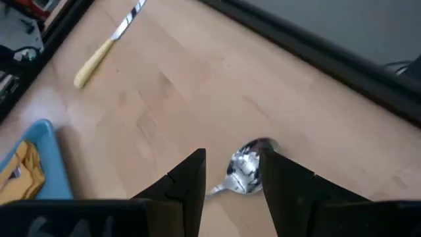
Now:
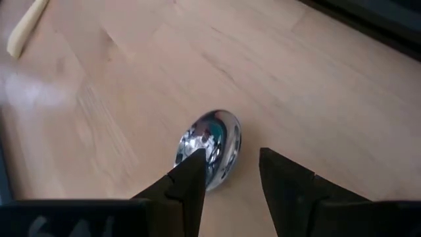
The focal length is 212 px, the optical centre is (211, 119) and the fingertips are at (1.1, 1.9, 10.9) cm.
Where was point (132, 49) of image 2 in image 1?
[187, 89]
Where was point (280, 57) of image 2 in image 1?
[303, 105]
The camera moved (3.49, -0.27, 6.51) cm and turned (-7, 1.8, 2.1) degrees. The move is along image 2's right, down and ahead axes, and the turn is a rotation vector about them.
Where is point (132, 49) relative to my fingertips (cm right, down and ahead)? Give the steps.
Match in image 1: (187, 89)
Lens distortion: small
Corrected for the turn = (187, 89) rotated by (7, -1.8, -2.1) degrees = (178, 63)
Parallax in x = 178 - 132 = 46 px
Pixels from centre = 178 - 211 = -33 px
Depth = (focal length · move right - pixels from centre · move ahead) / parallax = (212 · 3.49 - (-33) · 6.51) / 46 = (739.88 - (-214.83)) / 46 = 954.71 / 46 = 20.8 cm
Right of the camera = (x - centre x) · depth / focal length = (132 - 211) · 20.8 / 212 = -7.8 cm
Down from the camera = (y - centre y) · depth / focal length = (49 - 119) · 20.8 / 212 = -6.9 cm
From the fingertips = (right, down, depth) - fingertips = (-7.8, -6.9, 20.8) - (1.1, 1.9, 10.9) = (-8.9, -8.8, 9.9) cm
Between the fingers? no
